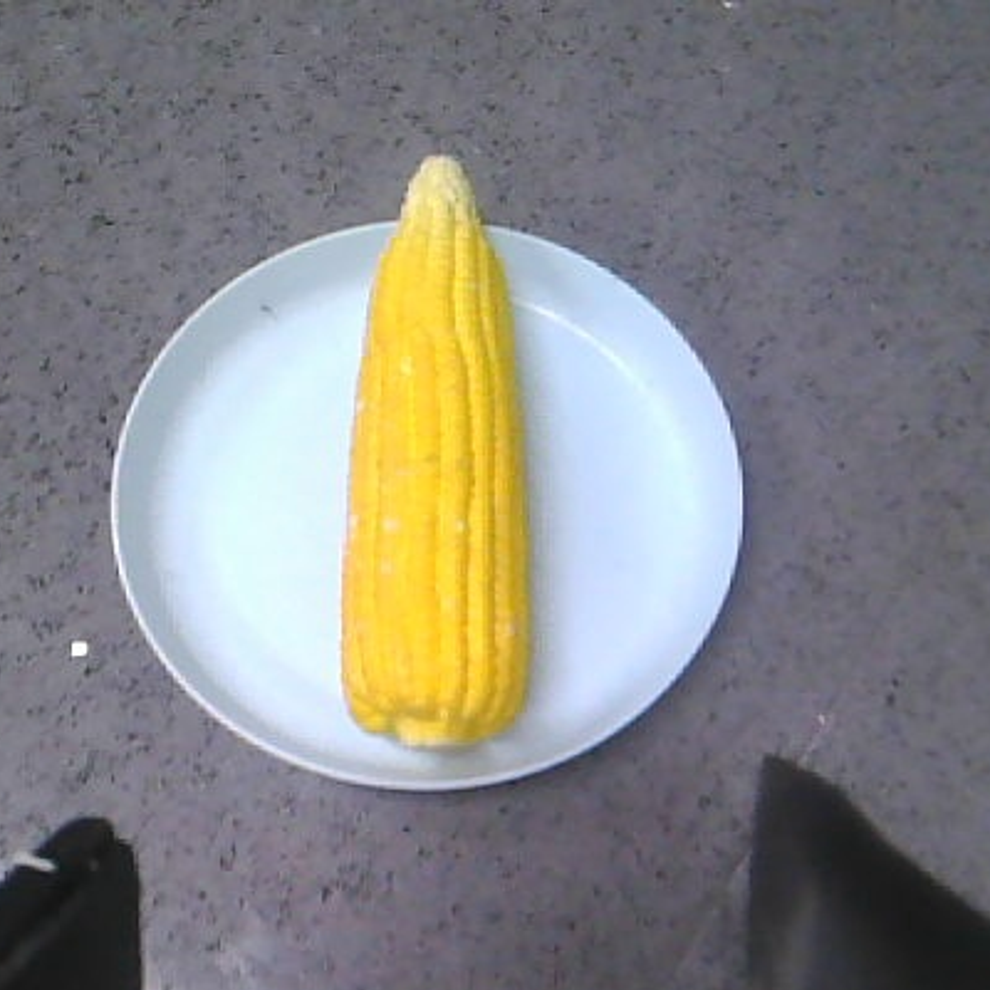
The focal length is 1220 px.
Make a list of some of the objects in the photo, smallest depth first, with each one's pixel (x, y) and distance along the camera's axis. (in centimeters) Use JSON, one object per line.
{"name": "yellow corn cob", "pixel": [436, 612], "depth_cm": 31.4}
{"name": "white plate", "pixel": [228, 501], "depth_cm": 37.3}

